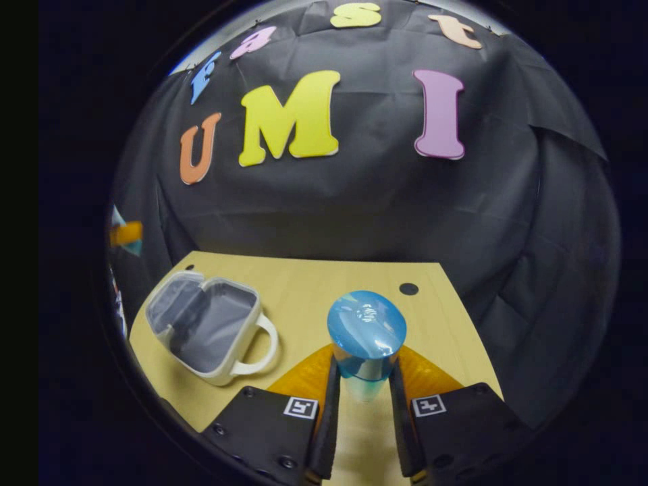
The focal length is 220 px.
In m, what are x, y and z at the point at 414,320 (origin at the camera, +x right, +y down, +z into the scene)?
(0.221, 0.215, 0.484)

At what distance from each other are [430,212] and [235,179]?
66.3cm

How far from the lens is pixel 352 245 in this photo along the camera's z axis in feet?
2.47

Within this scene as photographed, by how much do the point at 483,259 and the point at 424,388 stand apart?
34.09 inches

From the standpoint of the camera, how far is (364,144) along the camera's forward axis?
0.60m

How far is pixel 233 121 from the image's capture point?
615mm

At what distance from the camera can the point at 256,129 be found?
2.056ft

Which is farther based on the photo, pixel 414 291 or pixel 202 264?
pixel 202 264

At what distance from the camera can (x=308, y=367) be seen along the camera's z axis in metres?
0.11

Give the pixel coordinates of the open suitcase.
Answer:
(207,324)

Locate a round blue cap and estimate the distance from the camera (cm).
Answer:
[366,324], 8.7 cm

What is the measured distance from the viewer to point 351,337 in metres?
0.08

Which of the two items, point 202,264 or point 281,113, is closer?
point 281,113

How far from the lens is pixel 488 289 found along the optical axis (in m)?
0.78

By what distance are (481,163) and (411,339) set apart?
2.159 ft

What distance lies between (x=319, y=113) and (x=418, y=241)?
58.7cm

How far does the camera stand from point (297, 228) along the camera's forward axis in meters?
0.75

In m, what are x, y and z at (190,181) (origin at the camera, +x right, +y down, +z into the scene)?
(-0.524, -0.275, 0.710)
